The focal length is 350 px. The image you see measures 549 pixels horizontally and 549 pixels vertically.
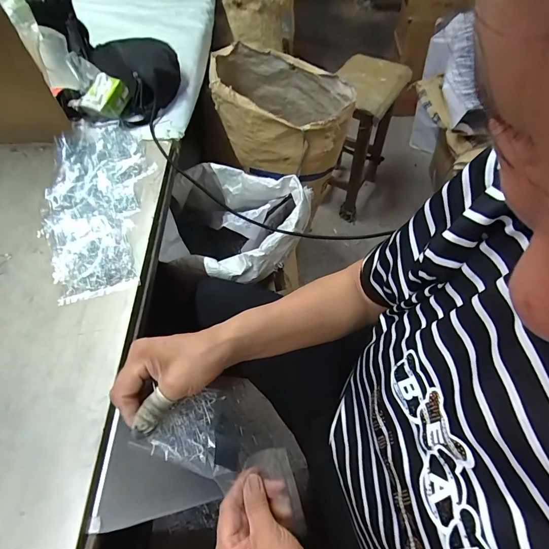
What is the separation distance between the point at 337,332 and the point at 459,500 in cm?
22.0

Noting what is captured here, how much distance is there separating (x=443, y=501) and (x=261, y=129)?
0.809 m

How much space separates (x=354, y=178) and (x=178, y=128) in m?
0.996

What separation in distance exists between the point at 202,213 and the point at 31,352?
0.540m

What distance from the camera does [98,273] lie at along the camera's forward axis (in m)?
0.453

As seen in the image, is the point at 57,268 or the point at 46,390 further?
the point at 57,268

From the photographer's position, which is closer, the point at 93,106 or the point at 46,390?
the point at 46,390

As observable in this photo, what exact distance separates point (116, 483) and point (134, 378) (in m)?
0.121

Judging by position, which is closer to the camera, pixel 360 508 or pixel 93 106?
pixel 360 508

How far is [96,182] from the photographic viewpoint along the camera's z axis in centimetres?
54.0

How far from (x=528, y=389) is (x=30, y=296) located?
51.6 cm

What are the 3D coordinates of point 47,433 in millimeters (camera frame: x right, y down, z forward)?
(-227, 159, 352)

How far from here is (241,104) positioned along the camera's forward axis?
0.828 meters

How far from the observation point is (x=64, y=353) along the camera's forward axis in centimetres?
39.7

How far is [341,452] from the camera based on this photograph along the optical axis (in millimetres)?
375

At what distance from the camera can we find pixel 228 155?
0.926 metres

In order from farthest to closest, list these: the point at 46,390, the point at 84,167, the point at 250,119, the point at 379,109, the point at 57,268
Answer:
1. the point at 379,109
2. the point at 250,119
3. the point at 84,167
4. the point at 57,268
5. the point at 46,390

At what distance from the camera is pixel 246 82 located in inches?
42.50

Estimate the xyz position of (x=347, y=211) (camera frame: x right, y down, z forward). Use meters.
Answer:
(0.337, -0.290, 1.615)

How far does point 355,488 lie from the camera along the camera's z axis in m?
0.344

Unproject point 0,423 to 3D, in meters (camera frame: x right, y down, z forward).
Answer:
(-0.277, 0.151, 0.356)

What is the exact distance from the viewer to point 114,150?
0.598 metres

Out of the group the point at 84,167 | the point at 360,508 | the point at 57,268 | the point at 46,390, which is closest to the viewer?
the point at 360,508
